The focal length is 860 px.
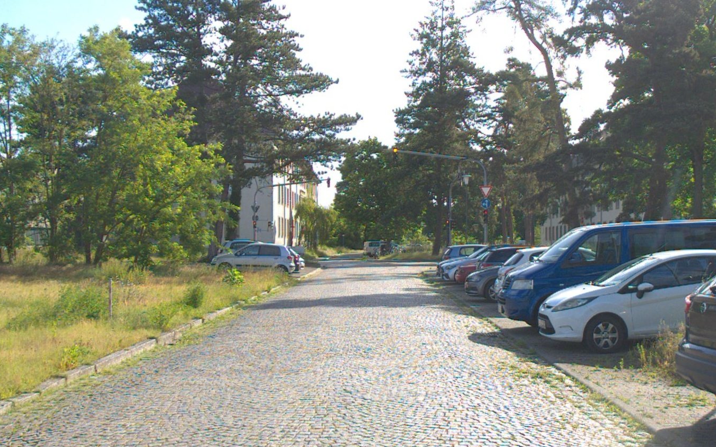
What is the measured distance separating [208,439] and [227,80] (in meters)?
49.4

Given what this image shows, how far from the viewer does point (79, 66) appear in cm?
3683

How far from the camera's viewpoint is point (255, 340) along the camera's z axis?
562 inches

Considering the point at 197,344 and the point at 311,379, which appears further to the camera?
the point at 197,344

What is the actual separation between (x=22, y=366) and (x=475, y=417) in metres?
5.60

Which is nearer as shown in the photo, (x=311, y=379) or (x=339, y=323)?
(x=311, y=379)

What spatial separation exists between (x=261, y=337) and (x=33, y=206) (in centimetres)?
2280

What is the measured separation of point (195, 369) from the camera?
36.3 feet

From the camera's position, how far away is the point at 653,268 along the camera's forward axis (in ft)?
42.8

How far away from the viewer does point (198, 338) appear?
50.9ft

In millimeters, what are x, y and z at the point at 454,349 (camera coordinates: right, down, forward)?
(1451, 1807, 12757)

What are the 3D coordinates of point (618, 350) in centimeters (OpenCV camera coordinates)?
(396, 184, 1284)

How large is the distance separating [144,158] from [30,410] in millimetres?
27834

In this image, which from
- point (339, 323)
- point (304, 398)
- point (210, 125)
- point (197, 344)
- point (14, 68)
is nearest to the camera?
point (304, 398)

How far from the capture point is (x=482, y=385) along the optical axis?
950cm

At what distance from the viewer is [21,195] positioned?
122 ft

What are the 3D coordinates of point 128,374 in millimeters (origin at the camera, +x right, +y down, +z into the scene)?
(-2928, 1836, 11025)

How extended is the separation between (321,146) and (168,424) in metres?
50.4

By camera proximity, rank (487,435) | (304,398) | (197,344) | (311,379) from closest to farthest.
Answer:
1. (487,435)
2. (304,398)
3. (311,379)
4. (197,344)

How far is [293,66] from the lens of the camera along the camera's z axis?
5887 cm

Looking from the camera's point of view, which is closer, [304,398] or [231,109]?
[304,398]

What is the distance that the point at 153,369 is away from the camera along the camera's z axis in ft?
36.9

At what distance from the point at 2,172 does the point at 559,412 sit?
1215 inches
